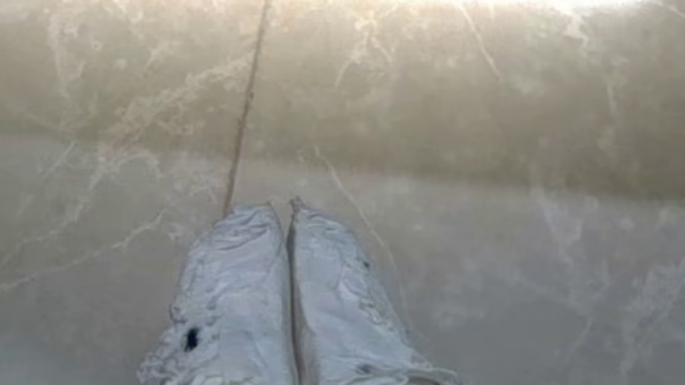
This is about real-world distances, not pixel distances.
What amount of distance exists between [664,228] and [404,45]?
24.3 centimetres

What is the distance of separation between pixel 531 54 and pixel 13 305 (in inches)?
17.81

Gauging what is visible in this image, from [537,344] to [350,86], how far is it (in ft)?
0.81

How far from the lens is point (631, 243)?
656 mm

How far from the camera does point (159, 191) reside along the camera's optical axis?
2.108 ft

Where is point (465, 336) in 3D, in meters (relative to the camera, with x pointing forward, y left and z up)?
(0.616, -0.085, -0.103)

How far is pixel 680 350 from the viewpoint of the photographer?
634mm

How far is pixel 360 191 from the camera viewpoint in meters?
0.66

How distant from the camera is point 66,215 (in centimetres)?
62.4

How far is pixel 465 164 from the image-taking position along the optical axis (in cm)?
67.7

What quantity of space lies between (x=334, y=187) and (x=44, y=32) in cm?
27.1

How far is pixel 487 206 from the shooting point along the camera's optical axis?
26.16 inches

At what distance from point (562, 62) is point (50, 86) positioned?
0.41m

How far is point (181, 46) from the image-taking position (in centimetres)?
69.6

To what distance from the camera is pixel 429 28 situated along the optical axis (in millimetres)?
731

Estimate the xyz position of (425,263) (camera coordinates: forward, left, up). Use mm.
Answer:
(641, -59, -53)

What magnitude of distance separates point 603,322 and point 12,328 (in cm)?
42.4

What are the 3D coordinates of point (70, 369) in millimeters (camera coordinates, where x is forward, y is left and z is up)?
(579, 194, -126)
